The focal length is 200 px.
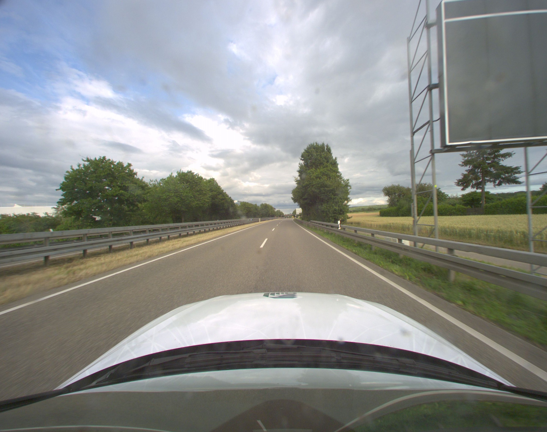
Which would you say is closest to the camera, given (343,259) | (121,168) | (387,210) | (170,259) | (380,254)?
(343,259)

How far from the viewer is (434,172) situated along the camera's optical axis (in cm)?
580

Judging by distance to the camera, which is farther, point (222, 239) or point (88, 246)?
point (222, 239)

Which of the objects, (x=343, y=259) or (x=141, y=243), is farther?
(x=141, y=243)

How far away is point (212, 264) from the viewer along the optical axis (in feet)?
21.6

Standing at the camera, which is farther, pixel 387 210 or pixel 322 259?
pixel 387 210

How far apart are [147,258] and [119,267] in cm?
136

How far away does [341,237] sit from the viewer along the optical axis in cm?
1309

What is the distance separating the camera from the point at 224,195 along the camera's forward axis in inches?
2247

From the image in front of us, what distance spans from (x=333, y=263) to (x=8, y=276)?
934 centimetres

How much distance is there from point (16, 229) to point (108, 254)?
169ft

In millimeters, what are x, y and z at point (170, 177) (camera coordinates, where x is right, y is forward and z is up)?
(-22517, 43287, 7841)

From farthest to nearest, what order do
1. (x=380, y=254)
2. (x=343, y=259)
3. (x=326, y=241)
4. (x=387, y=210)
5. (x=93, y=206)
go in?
(x=387, y=210), (x=93, y=206), (x=326, y=241), (x=380, y=254), (x=343, y=259)

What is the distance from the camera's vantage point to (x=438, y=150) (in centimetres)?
559

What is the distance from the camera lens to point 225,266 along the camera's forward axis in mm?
6309

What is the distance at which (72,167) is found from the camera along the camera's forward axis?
23.5 metres

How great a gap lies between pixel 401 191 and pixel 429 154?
2836 inches

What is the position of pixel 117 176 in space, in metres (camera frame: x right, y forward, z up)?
(-20.07, 25.61, 4.73)

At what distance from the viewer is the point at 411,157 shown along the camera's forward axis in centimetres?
686

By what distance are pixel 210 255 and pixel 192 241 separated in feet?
15.6

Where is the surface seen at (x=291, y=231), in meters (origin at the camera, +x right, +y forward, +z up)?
(1.40, 20.53, -1.62)

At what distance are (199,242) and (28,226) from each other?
53.0 metres

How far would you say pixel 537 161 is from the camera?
613 centimetres
